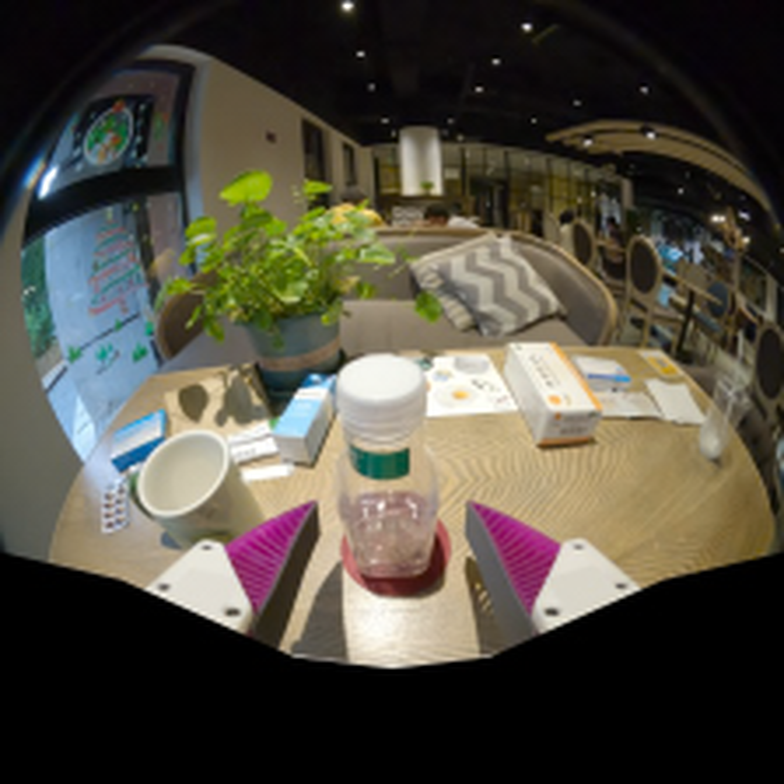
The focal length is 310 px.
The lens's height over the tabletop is 235mm.
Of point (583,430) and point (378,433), point (378,433) is higher.
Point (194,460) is 79mm above the tabletop.
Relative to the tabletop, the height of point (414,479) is 111mm.
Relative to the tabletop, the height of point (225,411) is 19mm.
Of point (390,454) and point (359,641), point (359,641) is lower.
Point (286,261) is 185mm above the tabletop.
